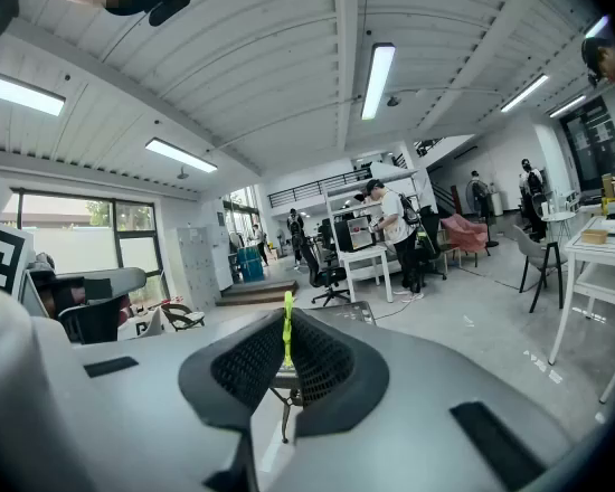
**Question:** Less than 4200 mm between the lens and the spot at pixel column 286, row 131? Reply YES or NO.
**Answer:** YES.

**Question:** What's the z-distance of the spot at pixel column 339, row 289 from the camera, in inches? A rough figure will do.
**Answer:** 114 in.

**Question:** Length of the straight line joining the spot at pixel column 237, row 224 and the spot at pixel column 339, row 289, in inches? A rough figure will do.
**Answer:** 146 in.

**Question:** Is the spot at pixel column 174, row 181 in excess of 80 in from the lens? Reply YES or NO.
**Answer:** YES.

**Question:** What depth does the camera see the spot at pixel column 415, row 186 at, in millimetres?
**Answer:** 3147 mm.

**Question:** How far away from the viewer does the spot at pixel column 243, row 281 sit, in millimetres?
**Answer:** 4344 mm.

